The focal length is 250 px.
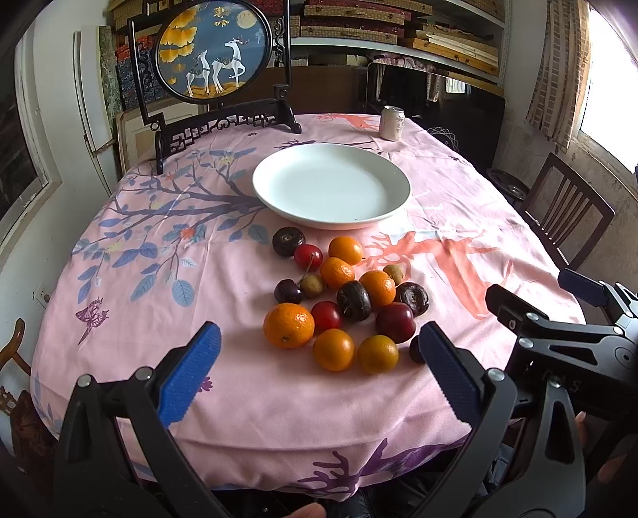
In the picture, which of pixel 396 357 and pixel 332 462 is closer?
pixel 332 462

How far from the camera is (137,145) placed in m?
1.065

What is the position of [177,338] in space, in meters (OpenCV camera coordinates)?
(-0.148, 0.089, 0.213)

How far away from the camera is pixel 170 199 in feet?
1.278

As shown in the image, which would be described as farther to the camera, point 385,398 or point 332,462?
point 385,398

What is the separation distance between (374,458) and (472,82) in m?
1.744

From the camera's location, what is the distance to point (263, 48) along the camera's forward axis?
45.5 cm

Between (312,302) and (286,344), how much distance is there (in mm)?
62

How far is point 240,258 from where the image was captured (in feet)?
0.964

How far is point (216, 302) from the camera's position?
24.9cm

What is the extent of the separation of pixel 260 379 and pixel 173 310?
0.423ft

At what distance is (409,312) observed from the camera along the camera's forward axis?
0.696 feet

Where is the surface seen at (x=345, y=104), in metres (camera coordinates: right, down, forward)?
(0.143, -0.802, 1.152)

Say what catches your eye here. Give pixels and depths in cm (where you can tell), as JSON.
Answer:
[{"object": "dark stand", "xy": [215, 52]}, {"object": "empty white plate", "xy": [331, 184], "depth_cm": 40.6}, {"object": "drink can", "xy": [391, 124], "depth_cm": 55.8}]

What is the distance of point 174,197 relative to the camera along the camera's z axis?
0.394m

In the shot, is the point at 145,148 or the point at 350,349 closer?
the point at 350,349

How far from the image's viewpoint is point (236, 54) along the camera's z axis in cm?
43.1

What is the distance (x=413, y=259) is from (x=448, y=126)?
132.6cm
